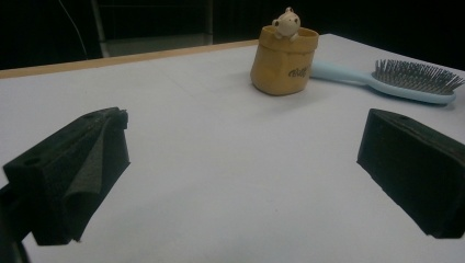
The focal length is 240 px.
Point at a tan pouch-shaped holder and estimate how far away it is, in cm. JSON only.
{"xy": [280, 73], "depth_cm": 30.5}
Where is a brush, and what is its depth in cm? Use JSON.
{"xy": [412, 80], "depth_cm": 35.1}
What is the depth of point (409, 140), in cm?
7.6
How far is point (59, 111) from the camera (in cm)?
25.5
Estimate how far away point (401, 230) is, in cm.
16.5
